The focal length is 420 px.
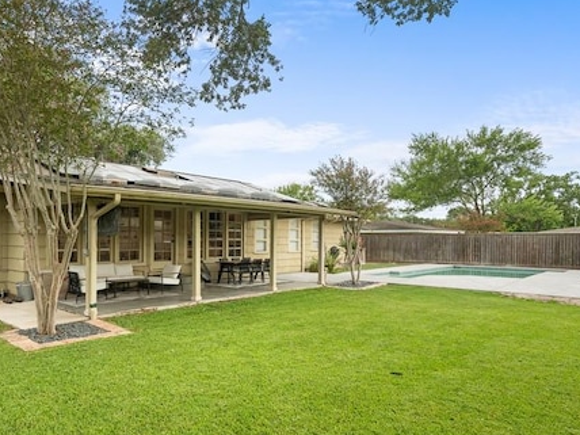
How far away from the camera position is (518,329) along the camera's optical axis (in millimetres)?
6918

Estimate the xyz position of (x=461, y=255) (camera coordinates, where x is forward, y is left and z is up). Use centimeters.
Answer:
(2221, -862, -199)

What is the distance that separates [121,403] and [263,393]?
1275 mm

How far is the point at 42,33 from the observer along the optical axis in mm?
5232

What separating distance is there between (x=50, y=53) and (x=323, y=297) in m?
7.36

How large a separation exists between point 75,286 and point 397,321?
6222mm

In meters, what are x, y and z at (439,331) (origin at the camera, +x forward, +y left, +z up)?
(6.65, -2.29, -1.77)

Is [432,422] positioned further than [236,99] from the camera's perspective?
No

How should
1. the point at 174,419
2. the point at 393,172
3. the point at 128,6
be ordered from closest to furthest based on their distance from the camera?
the point at 174,419, the point at 128,6, the point at 393,172

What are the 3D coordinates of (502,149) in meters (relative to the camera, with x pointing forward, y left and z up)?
(30.65, -14.42, 4.56)

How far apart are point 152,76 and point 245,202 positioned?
3831 mm

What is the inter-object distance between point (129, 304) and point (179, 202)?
2.34 m

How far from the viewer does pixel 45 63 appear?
5.20 meters

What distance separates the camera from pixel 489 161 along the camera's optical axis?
30679 millimetres

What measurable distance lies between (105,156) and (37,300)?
2.54 meters

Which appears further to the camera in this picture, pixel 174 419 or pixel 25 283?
pixel 25 283

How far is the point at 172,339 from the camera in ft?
18.6

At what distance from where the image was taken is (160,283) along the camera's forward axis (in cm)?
973

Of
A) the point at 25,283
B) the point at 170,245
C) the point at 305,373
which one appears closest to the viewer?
the point at 305,373

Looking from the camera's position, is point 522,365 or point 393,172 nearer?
point 522,365

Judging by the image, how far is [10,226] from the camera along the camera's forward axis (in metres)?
8.61

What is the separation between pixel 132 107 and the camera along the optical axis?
248 inches

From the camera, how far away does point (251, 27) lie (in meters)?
5.85
